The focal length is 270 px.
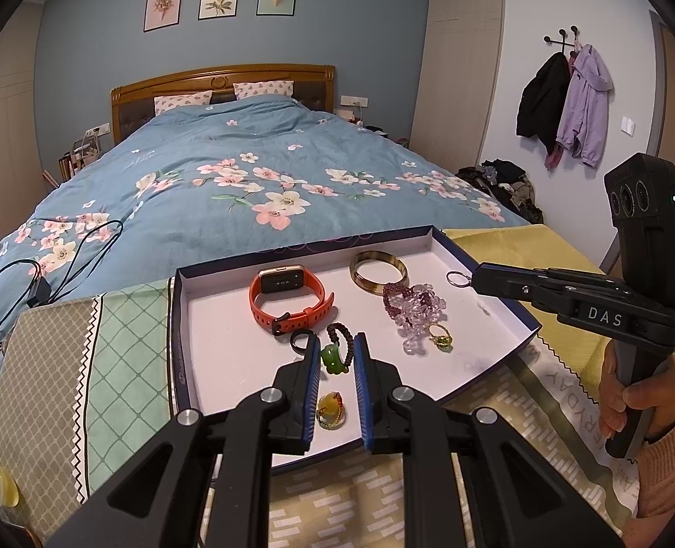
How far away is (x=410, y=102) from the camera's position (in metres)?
2.219

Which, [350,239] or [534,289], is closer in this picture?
[534,289]

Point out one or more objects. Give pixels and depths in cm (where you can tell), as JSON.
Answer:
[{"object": "green pendant", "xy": [332, 358], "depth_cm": 12.4}, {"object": "cloth", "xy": [568, 400]}, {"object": "tray", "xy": [465, 319], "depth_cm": 25.2}]

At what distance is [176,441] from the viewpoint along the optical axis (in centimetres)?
5.4

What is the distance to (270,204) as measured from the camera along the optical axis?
522 mm

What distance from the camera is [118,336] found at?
18.6 centimetres

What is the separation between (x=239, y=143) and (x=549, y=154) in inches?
65.00

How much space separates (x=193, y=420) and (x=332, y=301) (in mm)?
181

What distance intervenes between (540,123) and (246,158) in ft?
5.121

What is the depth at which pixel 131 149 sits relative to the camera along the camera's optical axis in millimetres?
982

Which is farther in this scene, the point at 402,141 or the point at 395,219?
the point at 402,141

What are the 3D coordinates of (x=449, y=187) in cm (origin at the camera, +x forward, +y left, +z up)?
(83.5, -37.6, 29.0)

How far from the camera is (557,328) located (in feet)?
0.808

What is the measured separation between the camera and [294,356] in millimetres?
204

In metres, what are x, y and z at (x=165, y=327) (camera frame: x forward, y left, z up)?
(0.208, 0.154, -0.048)

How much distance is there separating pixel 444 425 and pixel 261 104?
192.6cm

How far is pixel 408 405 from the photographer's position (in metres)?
0.074

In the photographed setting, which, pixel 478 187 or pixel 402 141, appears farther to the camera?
pixel 402 141
